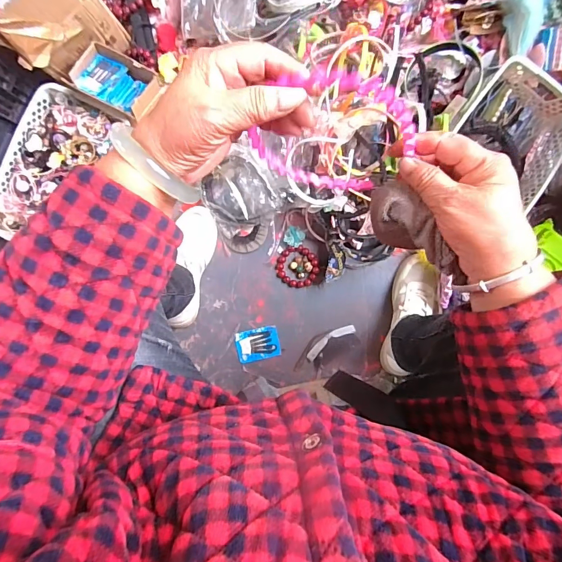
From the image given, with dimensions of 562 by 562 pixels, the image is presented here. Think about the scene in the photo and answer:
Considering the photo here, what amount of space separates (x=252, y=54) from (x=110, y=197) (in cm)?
13.1

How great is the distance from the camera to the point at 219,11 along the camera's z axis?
67.8 cm

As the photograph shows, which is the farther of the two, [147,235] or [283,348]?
[283,348]

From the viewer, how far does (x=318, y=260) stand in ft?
2.567

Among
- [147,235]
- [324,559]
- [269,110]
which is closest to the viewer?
[324,559]

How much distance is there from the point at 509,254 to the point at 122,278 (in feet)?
0.879

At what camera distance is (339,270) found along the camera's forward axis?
2.433 ft

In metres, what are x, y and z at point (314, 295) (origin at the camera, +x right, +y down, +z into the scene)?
(0.071, 0.031, 0.803)

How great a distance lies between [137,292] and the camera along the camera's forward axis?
0.933ft

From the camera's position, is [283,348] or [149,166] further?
[283,348]

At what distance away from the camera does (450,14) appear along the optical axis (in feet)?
2.344

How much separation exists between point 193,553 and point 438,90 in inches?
31.45

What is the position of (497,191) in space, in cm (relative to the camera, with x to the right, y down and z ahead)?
(14.7, -6.1, 26.2)

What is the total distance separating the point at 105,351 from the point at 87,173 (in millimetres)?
124

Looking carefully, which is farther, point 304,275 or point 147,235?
point 304,275

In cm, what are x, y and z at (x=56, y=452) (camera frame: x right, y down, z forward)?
(-13.8, 10.6, 23.6)

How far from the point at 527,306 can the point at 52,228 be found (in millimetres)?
314

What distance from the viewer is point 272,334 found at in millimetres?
802

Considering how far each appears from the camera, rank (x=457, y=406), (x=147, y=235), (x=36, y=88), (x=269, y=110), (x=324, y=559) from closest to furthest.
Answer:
(x=324, y=559) → (x=269, y=110) → (x=147, y=235) → (x=457, y=406) → (x=36, y=88)

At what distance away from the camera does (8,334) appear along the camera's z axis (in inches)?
9.68

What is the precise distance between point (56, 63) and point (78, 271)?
0.601 metres

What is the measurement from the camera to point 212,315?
0.808 meters

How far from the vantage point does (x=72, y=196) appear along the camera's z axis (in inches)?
9.85
